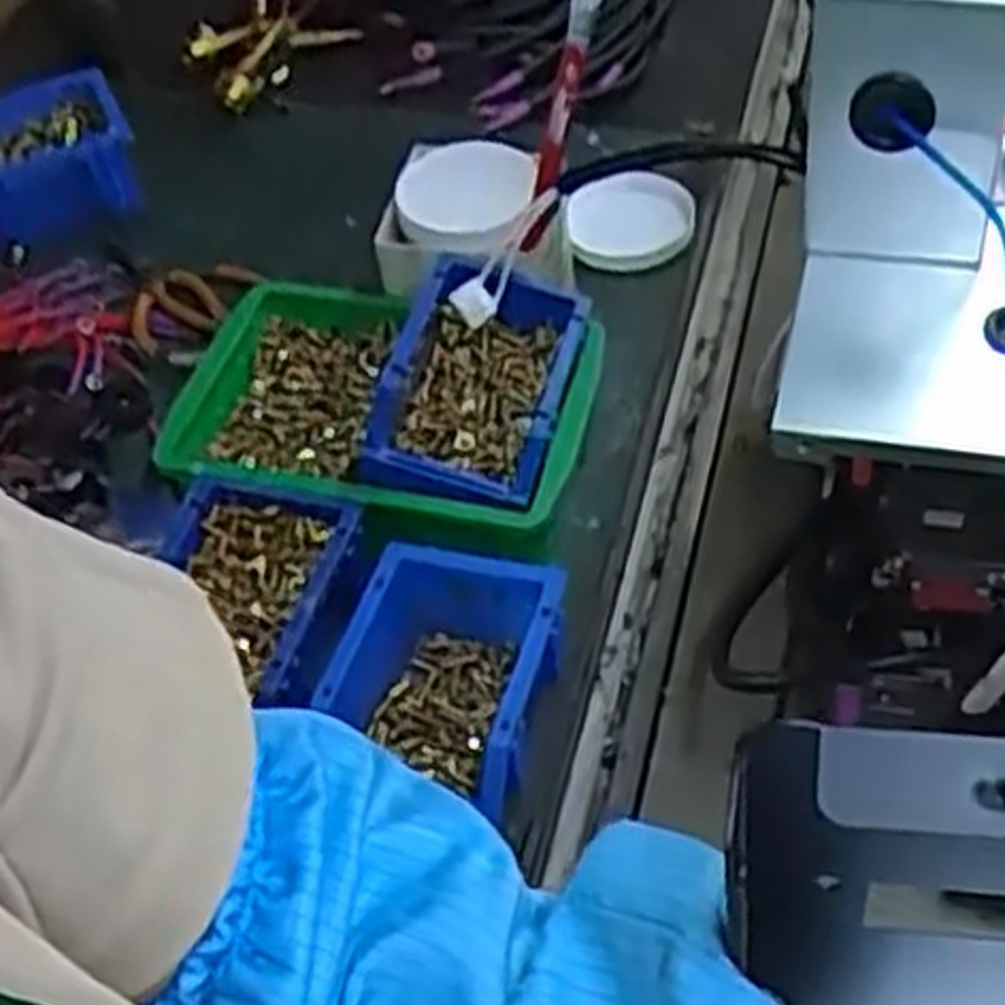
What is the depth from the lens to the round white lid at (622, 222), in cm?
106.4
